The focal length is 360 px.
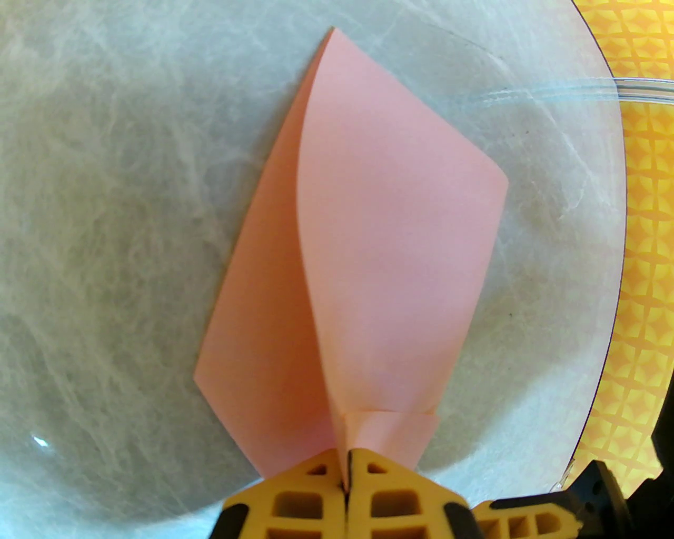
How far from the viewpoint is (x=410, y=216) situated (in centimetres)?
10.5

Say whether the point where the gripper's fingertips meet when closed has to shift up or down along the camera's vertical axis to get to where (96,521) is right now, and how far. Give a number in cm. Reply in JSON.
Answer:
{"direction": "down", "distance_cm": 2.1}

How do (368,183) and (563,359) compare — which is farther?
(563,359)

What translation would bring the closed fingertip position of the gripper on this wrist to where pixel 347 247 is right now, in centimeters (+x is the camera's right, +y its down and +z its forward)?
(0.8, -5.5, 0.2)

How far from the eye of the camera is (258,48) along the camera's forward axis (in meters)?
0.069

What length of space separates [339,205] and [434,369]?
7.3 cm

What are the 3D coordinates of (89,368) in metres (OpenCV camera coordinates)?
(-0.053, 0.019, 0.060)

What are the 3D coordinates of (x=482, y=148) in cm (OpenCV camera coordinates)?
(5.8, -5.3, 12.4)

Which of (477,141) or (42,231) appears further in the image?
(477,141)

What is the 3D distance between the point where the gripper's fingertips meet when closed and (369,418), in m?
0.024

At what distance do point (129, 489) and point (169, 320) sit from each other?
0.049 meters

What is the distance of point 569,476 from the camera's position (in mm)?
503

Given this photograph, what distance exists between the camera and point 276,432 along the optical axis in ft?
0.295

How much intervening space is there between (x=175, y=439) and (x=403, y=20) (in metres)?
0.143

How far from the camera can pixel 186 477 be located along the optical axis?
0.077 metres

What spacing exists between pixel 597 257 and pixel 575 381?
133 millimetres

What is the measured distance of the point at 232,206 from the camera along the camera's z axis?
2.94 inches

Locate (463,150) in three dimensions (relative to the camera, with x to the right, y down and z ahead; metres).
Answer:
(0.047, -0.049, 0.117)

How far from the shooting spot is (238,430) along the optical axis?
3.29 inches

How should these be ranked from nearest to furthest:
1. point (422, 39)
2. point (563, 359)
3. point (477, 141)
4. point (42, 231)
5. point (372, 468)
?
point (42, 231), point (372, 468), point (422, 39), point (477, 141), point (563, 359)

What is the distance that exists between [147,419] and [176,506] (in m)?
0.031

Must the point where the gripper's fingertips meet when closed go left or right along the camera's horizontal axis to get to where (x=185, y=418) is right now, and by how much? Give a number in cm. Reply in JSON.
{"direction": "left", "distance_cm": 3.1}

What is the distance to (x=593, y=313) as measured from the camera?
29.1 cm

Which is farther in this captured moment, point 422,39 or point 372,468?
point 422,39

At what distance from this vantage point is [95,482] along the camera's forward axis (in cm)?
6.1

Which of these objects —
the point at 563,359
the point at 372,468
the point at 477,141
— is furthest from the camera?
the point at 563,359

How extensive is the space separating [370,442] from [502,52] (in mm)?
183
